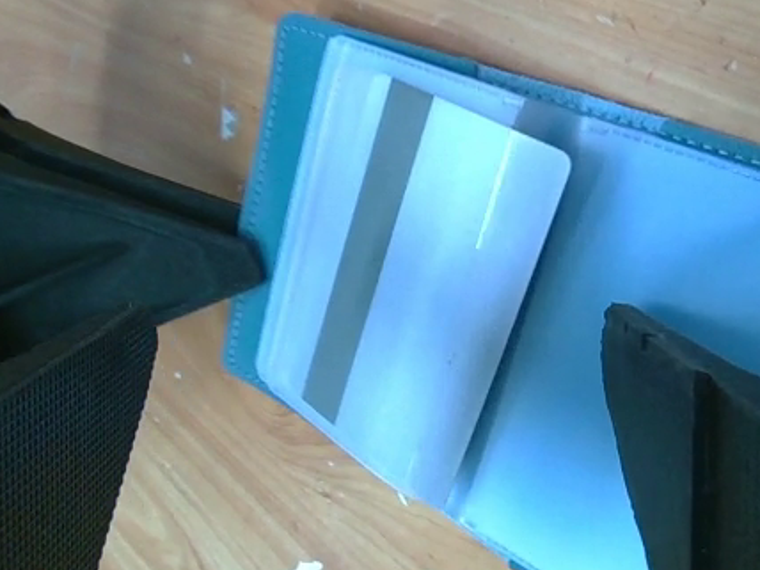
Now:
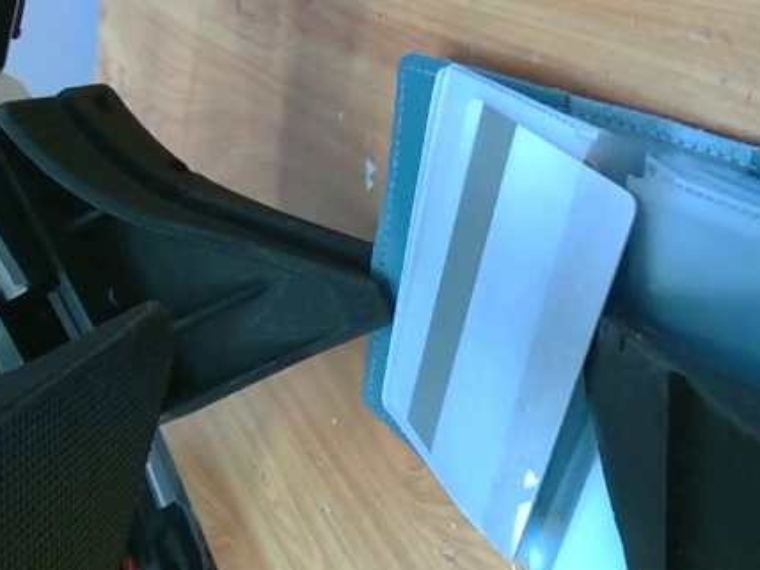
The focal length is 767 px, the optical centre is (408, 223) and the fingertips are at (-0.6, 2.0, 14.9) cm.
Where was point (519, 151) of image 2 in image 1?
[437, 122]
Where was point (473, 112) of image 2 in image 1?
[379, 85]
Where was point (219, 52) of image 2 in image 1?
out of view
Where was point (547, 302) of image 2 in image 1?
[474, 266]
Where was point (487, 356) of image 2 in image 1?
[404, 324]
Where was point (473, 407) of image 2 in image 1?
[390, 378]
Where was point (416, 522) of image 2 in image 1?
[285, 466]
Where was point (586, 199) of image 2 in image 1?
[518, 165]
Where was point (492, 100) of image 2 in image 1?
[403, 74]
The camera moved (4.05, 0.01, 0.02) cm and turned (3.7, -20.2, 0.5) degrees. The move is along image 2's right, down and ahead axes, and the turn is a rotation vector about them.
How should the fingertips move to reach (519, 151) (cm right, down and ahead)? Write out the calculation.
In image 1: (437, 122)
Lens distortion: small
Corrected for the turn = (437, 122) rotated by (-3.7, 20.2, -0.5) degrees = (722, 165)
Shift in x = 722 − 519 = 203 px
Pixels from centre = 722 − 408 = 314 px
Depth = (focal length × move right − pixels from centre × move ahead) / shift = (767 × 4.05 − 314 × 0.02) / 203 = (3106.35 − 6.28) / 203 = 3100.07 / 203 = 15.3 cm
Right of the camera = (x − centre x) × depth / focal length = (519 − 408) × 15.3 / 767 = 2.2 cm
Down from the camera = (y − centre y) × depth / focal length = (151 − 223) × 15.3 / 767 = -1.4 cm
From the fingertips = (right, down, depth) − fingertips = (2.2, -1.4, 15.3) − (-0.6, 2.0, 14.9) = (2.8, -3.4, 0.4) cm
Would closing now pinch that exact spot? no
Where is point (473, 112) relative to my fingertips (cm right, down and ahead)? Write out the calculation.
In image 1: (379, 85)
Lens distortion: small
Corrected for the turn = (379, 85) rotated by (-3.7, 20.2, -0.5) degrees = (656, 130)
Shift in x = 656 − 473 = 183 px
Pixels from centre = 656 − 408 = 248 px
Depth = (focal length × move right − pixels from centre × move ahead) / shift = (767 × 4.05 − 248 × 0.02) / 183 = (3106.35 − 4.96) / 183 = 3101.39 / 183 = 16.9 cm
Right of the camera = (x − centre x) × depth / focal length = (473 − 408) × 16.9 / 767 = 1.4 cm
Down from the camera = (y − centre y) × depth / focal length = (112 − 223) × 16.9 / 767 = -2.4 cm
From the fingertips = (right, down, depth) − fingertips = (1.4, -2.4, 16.9) − (-0.6, 2.0, 14.9) = (2.0, -4.4, 2.0) cm
Would closing now pinch that exact spot? no
